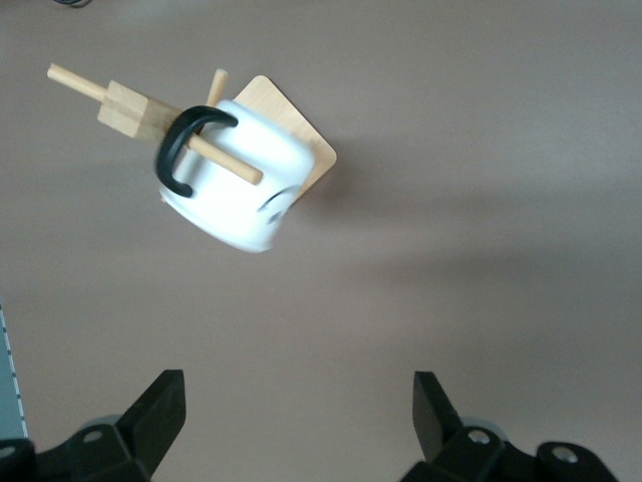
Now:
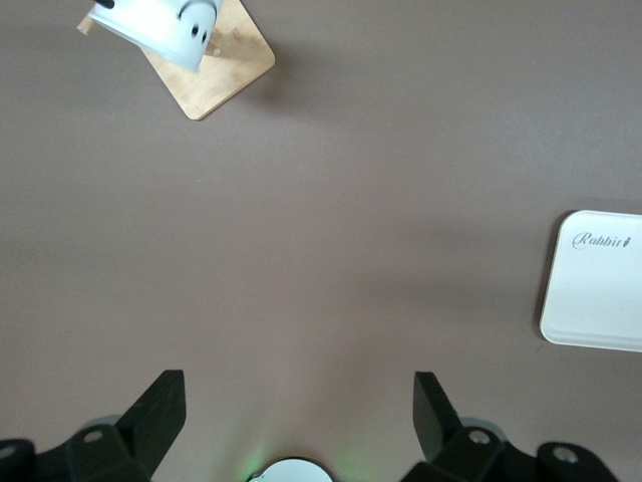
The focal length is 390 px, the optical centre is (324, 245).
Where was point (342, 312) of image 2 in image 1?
hidden
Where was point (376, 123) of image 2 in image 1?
[454, 203]
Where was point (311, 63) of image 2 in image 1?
[375, 154]
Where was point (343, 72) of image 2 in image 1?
[411, 157]
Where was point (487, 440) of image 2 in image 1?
on the gripper
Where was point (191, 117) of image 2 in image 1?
hidden
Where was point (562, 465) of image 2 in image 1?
on the gripper
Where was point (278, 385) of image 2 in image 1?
out of view
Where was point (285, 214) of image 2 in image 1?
[369, 311]
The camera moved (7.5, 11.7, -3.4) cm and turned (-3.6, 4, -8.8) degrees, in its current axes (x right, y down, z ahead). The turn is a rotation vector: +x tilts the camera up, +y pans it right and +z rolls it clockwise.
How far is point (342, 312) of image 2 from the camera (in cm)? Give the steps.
In image 1: hidden, so can't triangulate
Depth by eye: about 64.6 cm
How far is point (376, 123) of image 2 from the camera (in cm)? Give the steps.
In image 1: (454, 203)
Lens distortion: small
With the camera's turn undone = (454, 203) rotated by (3.6, -4, 8.8) degrees = (432, 197)
Disparity in y = 197 - 123 = 74 px
Pixels from centre = 197 - 245 = -48 px
Depth = (focal length * move down - pixels from centre * move ahead) / disparity = (390 * 11.7 - (-48) * (-3.4)) / 74 = (4563 - 163.2) / 74 = 4399.8 / 74 = 59.5 cm
